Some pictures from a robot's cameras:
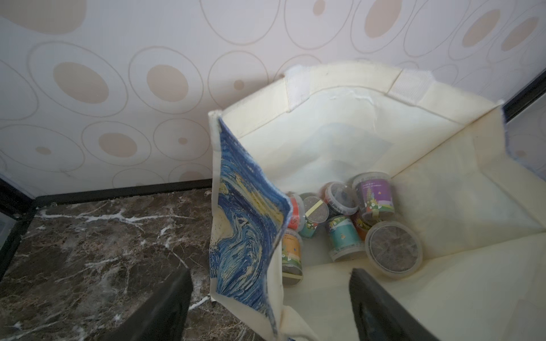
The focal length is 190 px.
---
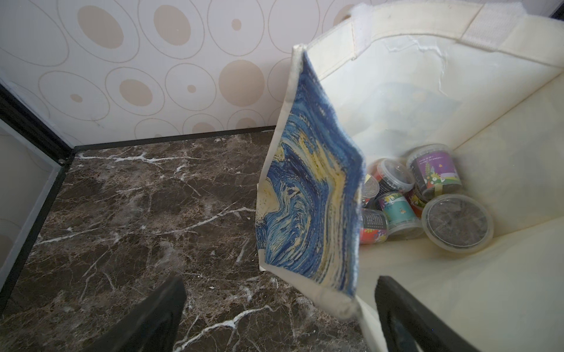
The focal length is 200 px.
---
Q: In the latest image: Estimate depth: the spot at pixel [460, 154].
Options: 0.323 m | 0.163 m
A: 0.323 m
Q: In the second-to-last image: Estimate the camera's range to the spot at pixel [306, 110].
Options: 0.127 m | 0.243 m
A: 0.243 m
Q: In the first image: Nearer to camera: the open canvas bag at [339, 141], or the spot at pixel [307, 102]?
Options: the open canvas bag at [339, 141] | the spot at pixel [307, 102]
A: the spot at pixel [307, 102]
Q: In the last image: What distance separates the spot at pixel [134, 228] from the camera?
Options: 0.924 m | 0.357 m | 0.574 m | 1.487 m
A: 0.357 m
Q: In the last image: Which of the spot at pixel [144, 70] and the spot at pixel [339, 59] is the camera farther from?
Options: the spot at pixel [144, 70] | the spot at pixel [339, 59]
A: the spot at pixel [144, 70]
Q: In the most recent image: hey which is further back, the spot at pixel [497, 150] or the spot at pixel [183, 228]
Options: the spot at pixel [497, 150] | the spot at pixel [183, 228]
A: the spot at pixel [183, 228]
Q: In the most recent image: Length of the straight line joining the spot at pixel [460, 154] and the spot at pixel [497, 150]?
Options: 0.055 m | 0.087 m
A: 0.055 m
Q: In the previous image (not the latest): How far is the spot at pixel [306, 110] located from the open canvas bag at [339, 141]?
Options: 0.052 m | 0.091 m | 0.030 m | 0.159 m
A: 0.091 m
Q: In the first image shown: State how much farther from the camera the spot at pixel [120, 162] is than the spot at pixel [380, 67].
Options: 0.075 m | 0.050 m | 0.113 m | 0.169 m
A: 0.169 m
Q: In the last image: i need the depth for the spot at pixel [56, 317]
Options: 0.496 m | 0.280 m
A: 0.280 m
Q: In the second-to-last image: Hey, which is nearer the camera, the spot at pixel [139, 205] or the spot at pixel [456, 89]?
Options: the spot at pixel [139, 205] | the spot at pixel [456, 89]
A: the spot at pixel [456, 89]
